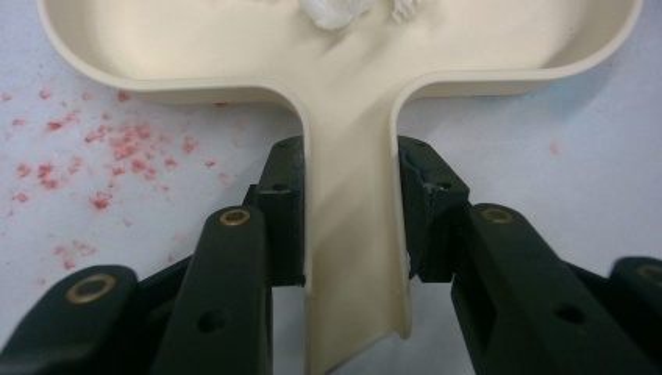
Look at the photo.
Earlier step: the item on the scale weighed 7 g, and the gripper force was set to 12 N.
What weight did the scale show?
7 g
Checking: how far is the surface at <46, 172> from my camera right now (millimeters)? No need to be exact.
111
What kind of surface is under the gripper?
A white surface with red specks
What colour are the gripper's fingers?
Black
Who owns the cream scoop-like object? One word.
Unknown
